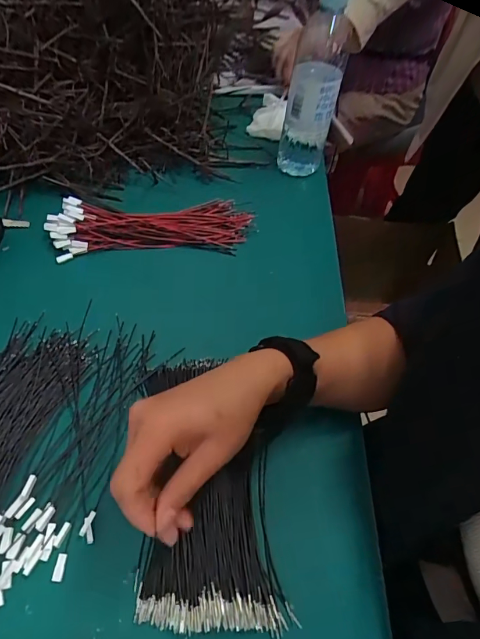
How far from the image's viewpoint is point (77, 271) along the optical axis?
21.42 inches

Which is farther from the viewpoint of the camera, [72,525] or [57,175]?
[57,175]

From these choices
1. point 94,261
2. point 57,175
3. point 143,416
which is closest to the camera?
point 143,416

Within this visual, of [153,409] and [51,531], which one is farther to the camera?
[51,531]

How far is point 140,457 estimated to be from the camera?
0.845 feet

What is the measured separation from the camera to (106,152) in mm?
633

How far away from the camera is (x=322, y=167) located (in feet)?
2.311

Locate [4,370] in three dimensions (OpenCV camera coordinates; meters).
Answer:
(-0.235, 0.051, 0.417)

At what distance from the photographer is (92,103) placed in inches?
25.70

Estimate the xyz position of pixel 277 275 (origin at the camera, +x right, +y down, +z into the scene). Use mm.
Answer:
(49, -58, 604)

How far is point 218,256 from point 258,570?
37.5 centimetres

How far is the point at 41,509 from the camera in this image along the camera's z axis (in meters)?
0.339

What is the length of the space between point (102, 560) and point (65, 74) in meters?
0.612

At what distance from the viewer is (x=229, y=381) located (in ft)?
1.011

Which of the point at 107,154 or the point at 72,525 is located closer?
the point at 72,525

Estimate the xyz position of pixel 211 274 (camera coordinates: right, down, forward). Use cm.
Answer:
(-3.9, -5.7, 58.1)

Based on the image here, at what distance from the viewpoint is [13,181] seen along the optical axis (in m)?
0.593

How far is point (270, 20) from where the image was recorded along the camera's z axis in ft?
3.586

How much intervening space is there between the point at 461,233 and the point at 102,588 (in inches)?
48.40

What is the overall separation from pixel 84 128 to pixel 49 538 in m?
0.520

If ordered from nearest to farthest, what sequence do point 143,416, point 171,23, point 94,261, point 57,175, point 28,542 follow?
point 143,416
point 28,542
point 94,261
point 57,175
point 171,23

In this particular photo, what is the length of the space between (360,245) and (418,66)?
479 mm
